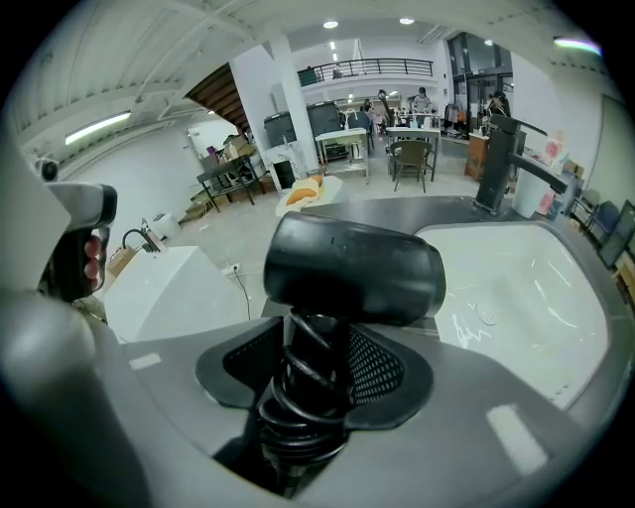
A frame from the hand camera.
Work out how far the black hair dryer near (x=354, y=269) is from the camera's viewpoint.
About 0.078 m.
I'd like to know the distance between the black hair dryer near (x=354, y=269) and point (x=432, y=129).
About 2.705 m.
Point (x=369, y=117) from point (x=366, y=212), distance?
About 3.101 m.
How far does the camera sit from point (x=432, y=129)?
About 1.457 m.
what is distance of point (x=369, y=117) to the camera
About 2.128 m.
I need to know: is point (x=245, y=257) nearer the camera than point (x=367, y=203) is? (Y/N)
N.
